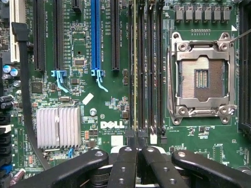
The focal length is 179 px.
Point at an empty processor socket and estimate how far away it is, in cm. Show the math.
Position in the image: (201, 77)
Opposite edges: (200, 40), (201, 116)
Apparent size = √((201 - 200)² + (116 - 40)²) = 76 px
Actual size ≈ 8.3 cm
Distance from the camera = focal length · actual size / apparent size = 179 · 8.3 / 76 = 19.5 cm
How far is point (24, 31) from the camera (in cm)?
17.5
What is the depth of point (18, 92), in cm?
19.4
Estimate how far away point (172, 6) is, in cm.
19.6
